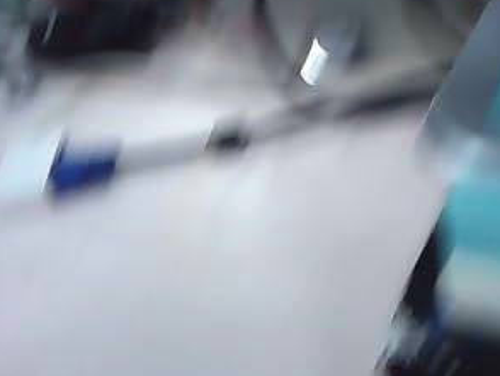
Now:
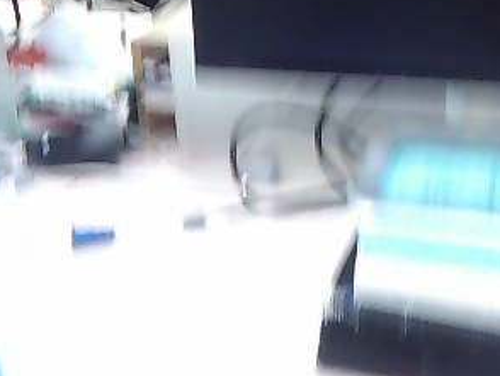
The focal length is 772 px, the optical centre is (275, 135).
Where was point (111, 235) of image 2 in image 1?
[109, 171]
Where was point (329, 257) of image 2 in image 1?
[431, 200]
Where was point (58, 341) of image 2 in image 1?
out of view
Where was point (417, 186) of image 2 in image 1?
out of view
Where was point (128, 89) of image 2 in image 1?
out of view
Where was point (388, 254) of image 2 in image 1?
out of view
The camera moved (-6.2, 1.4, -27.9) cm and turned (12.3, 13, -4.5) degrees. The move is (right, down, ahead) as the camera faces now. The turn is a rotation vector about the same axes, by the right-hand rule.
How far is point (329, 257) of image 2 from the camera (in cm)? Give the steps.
Match in image 1: (431, 200)
Lens distortion: small
Without the rotation = (431, 200) rotated by (-12.3, -13, 4.5) degrees = (244, 376)
Disparity in y = 376 - 257 = 119 px
Pixels from centre = 376 - 135 = 241 px
Depth = (focal length × move down - pixels from centre × move ahead) / disparity = (772 × 1.4 - 241 × (-27.9)) / 119 = (1080.8 - (-6723.9)) / 119 = 7804.7 / 119 = 65.6 cm
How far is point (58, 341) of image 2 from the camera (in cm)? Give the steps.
Match in image 1: out of view, so can't triangulate
Depth by eye ≈ 56.8 cm
